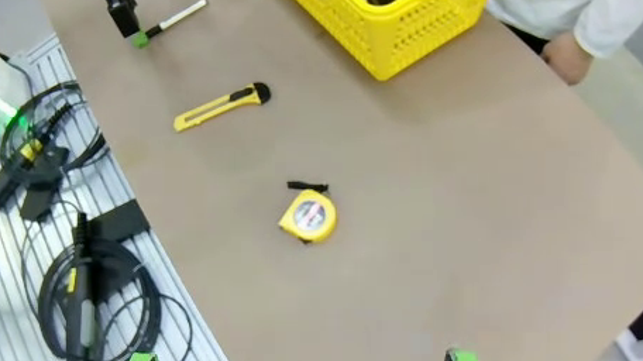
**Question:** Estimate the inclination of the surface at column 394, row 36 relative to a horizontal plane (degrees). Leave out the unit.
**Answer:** 81

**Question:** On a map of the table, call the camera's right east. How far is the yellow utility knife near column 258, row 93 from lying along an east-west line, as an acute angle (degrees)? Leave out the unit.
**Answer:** 19

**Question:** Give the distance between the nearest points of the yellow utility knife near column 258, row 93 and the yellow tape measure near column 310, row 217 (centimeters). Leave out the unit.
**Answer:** 13.0

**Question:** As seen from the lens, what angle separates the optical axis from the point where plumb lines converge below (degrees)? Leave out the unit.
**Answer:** 24

